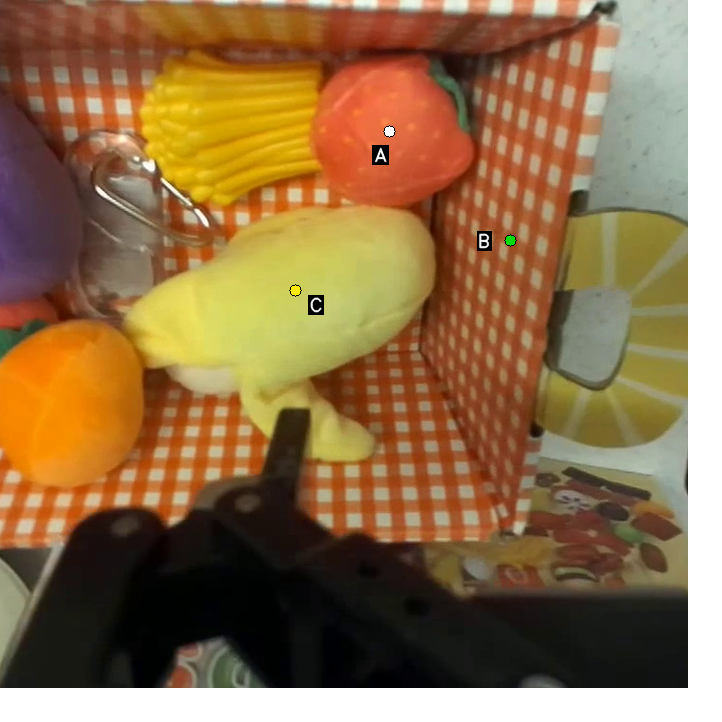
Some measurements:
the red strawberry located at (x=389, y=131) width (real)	4.8cm
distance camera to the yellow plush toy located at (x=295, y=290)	24.2cm
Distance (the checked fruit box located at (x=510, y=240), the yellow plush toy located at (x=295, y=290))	7.4cm
